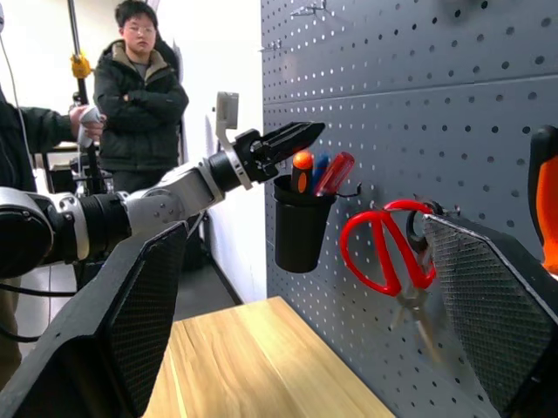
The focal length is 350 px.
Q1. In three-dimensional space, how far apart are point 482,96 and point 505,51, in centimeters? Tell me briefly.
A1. The Euclidean distance from point 482,96 to point 505,51 measures 3.4 cm.

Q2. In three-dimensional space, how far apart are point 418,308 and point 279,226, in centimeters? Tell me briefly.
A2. The Euclidean distance from point 418,308 to point 279,226 measures 18.1 cm.

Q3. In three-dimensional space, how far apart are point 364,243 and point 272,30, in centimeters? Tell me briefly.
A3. The Euclidean distance from point 364,243 to point 272,30 measures 42.3 cm.

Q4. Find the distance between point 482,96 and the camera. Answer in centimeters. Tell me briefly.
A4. The depth of point 482,96 is 27.2 cm.

